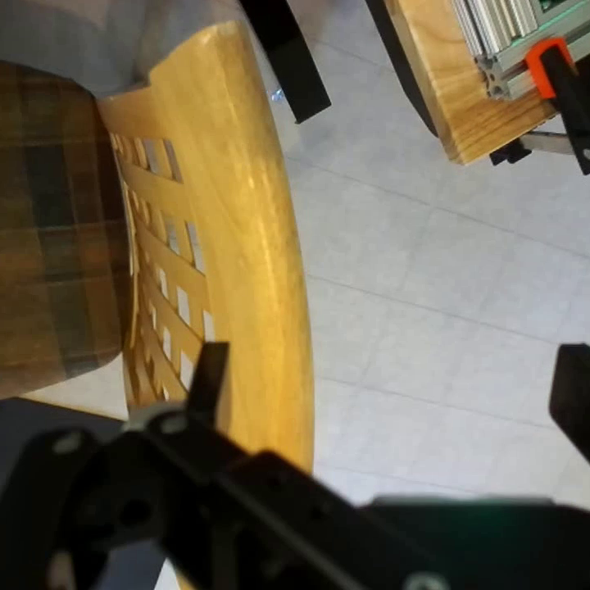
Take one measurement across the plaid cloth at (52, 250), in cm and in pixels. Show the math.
True size: about 40.6 cm
Endpoints: (46, 385), (61, 78)
Size in the image = sqrt((61 - 46)^2 + (385 - 78)^2) = 307 px
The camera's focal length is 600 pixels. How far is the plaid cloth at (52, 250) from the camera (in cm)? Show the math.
Distance from the camera = focal length * true size / size in the image = 600 * 40.6 / 307 = 79.3 cm
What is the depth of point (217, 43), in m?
0.248
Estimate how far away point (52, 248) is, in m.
0.766
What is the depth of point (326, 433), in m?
1.478
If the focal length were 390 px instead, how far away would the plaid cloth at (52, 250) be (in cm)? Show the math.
Distance from the camera = focal length * true size / size in the image = 390 * 40.6 / 307 = 51.6 cm
